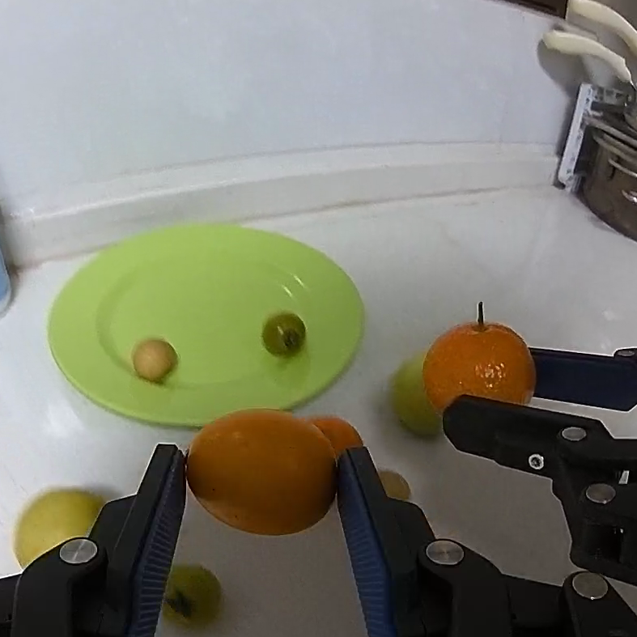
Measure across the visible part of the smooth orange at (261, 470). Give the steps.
Real size ≈ 3.0 cm
Opposite edges: (261, 409), (261, 533)
Size in the image = 533 − 409 = 124 px
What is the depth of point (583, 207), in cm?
58.0
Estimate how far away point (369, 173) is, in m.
0.502
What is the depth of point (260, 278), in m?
0.393
